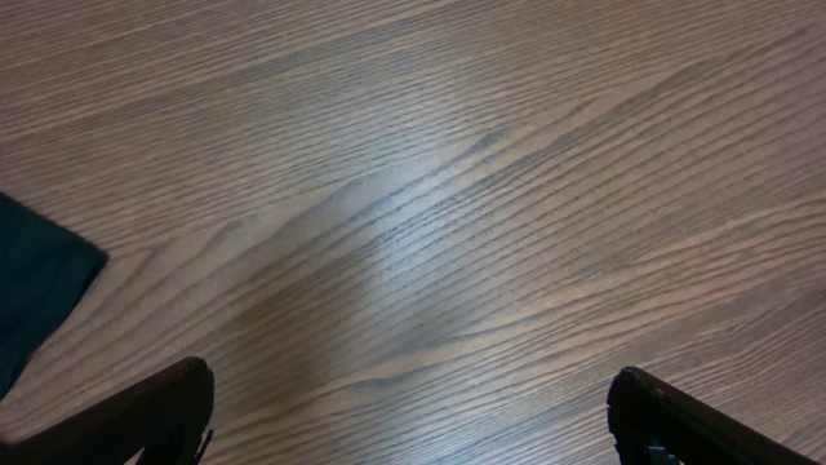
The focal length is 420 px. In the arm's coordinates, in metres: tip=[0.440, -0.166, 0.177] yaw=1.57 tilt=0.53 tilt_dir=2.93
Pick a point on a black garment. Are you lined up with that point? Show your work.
Black garment: pixel (53, 264)
Spot straight below the gripper: (377, 302)
Gap right in the picture ≈ -0.195 m
Gap up in the picture ≈ 0.023 m
Picture right, in the arm's axes = (cos(yaw), sin(yaw)) = (cos(1.57), sin(1.57)) = (0.001, 1.000)
Picture up, in the arm's axes = (-sin(yaw), cos(yaw)) = (-1.000, 0.001)
Move = gap right × picture right + gap up × picture up = -0.195 × (0.001, 1.000) + 0.023 × (-1.000, 0.001) = (-0.023, -0.195) m
Goal = tip + move = (0.440, -0.166) + (-0.023, -0.195) = (0.417, -0.361) m
Length of the move = √((-0.023)² + (-0.195)²) = 0.196 m
Lined up (within 0.02 m)? 0.196 ≥ 0.02, so no
